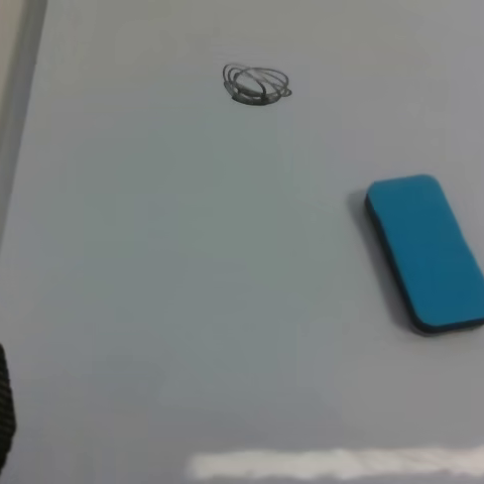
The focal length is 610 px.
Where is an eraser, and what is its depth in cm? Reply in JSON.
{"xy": [431, 252], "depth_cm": 45.4}
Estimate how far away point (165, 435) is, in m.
0.411
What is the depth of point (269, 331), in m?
0.452
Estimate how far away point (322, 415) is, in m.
0.417
